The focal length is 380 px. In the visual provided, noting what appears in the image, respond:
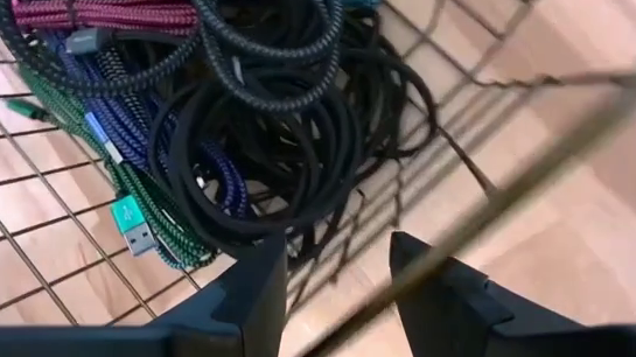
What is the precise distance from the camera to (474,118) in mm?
178

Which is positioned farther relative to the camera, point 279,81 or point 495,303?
point 279,81

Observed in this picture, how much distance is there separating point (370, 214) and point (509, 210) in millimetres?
65

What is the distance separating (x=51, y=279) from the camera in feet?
0.947

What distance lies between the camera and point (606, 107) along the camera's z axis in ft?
0.533

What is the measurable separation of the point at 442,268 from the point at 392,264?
0.082 ft

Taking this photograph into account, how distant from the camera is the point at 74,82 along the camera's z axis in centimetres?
16.5

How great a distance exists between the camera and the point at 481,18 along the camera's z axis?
174mm

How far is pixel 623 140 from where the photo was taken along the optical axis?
162 mm

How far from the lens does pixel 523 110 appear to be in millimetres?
172

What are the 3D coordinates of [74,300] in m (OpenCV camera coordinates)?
(-0.188, 0.094, 0.283)

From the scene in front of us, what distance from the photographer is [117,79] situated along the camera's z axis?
0.156 m

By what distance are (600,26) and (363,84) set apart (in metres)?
0.100

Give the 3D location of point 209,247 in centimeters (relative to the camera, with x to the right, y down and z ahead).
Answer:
(-5.2, 3.3, 17.9)

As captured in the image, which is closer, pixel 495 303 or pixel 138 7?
pixel 495 303

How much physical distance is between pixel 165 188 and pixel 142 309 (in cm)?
13.7

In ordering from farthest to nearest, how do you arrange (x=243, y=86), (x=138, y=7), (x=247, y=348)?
1. (x=138, y=7)
2. (x=243, y=86)
3. (x=247, y=348)

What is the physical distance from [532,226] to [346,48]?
0.388 ft

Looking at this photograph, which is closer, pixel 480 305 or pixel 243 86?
pixel 480 305

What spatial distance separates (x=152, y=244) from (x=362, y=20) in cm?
14.7

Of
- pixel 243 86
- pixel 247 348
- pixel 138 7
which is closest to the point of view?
pixel 247 348

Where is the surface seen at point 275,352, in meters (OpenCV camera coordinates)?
(-0.009, 0.038, 0.082)

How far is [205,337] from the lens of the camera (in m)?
0.040
